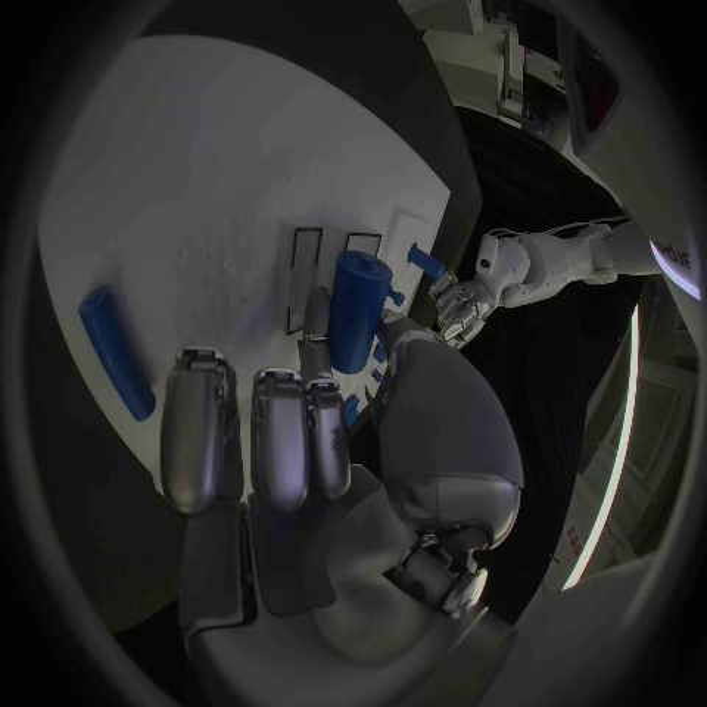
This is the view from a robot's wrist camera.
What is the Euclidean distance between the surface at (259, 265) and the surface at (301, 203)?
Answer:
36 mm
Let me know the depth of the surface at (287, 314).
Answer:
117 mm
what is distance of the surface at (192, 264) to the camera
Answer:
68 mm
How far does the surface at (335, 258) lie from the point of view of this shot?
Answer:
119 mm
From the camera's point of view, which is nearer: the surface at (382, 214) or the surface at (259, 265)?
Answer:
the surface at (259, 265)
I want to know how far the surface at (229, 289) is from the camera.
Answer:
89 mm
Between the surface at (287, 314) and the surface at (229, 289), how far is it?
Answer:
38 mm
